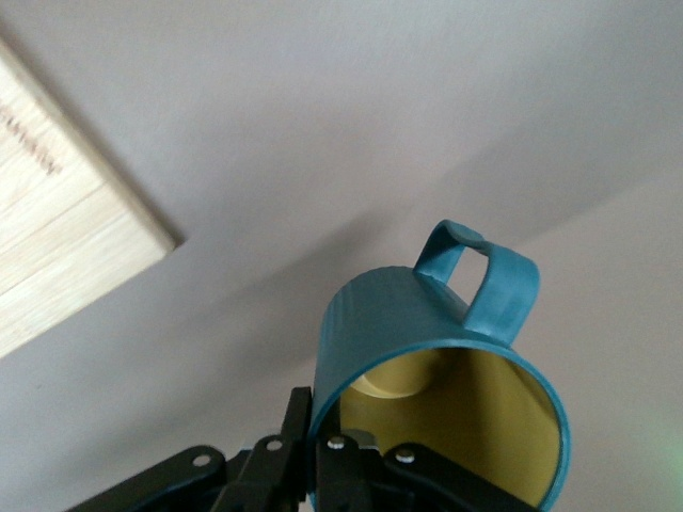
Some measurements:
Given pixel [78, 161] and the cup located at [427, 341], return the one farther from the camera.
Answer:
pixel [78, 161]
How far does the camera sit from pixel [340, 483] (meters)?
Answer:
~0.093 m
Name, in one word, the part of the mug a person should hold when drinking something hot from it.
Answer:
Handle
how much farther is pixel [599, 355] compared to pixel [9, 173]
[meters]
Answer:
~0.095 m
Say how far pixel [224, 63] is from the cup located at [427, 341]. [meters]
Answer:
~0.227 m
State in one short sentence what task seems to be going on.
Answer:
A black gripper is grasping or moving a blue mug by its rim.
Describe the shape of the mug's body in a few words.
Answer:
A hollow, open-ended cylinder
